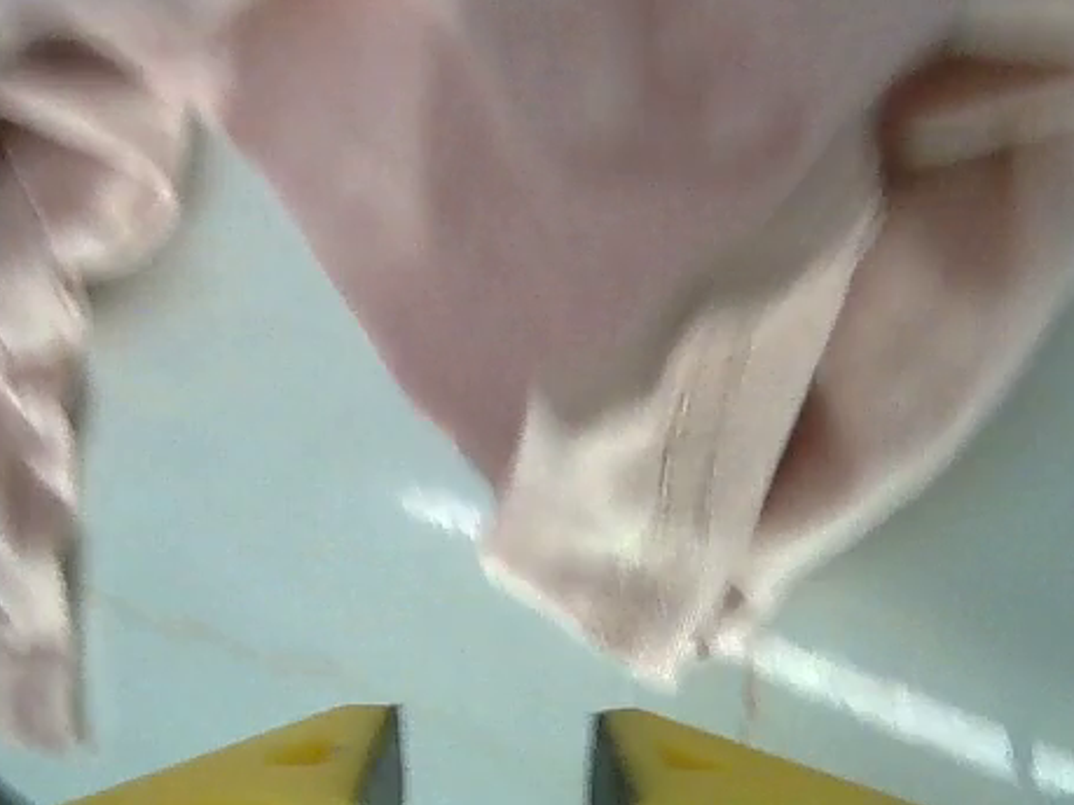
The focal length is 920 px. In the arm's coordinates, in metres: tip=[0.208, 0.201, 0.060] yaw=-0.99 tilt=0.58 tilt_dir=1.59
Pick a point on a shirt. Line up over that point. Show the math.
Shirt: at (665, 539)
Spot straight below the gripper: (638, 620)
Error right in the picture ≈ 0.004 m
Error up in the picture ≈ 0.013 m
Picture right, in the arm's axes = (cos(yaw), sin(yaw)) = (cos(-0.99), sin(-0.99)) = (0.549, -0.836)
Picture up, in the arm's axes = (-sin(yaw), cos(yaw)) = (0.836, 0.549)
Move = error right * picture right + error up * picture up = 0.004 * (0.549, -0.836) + 0.013 * (0.836, 0.549) = (0.013, 0.004) m
Target = tip + move = (0.208, 0.201) + (0.013, 0.004) = (0.221, 0.205) m
Distance to move = sqrt(0.013^2 + 0.004^2) = 0.014 m
Lined up before moving (within 0.02 m)? 0.014 < 0.02, so yes
